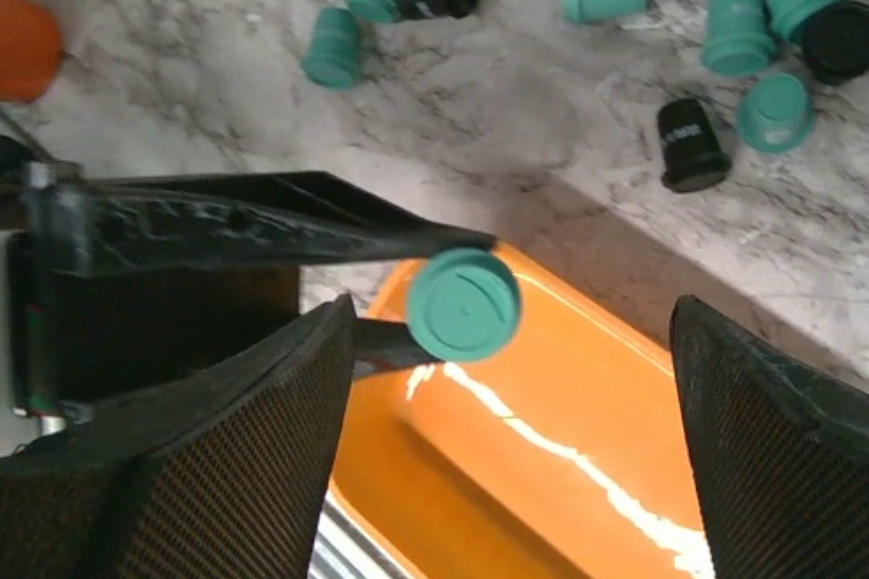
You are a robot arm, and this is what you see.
[request] In which direction and by how much should the end effector translate sideways to align with the black cap near <843, 36>?
a: 15 centimetres to the right b: 15 centimetres to the left
[reply] a
[request] i need the depth for the black cap near <843, 36>
a: 31 centimetres b: 64 centimetres c: 15 centimetres
[reply] a
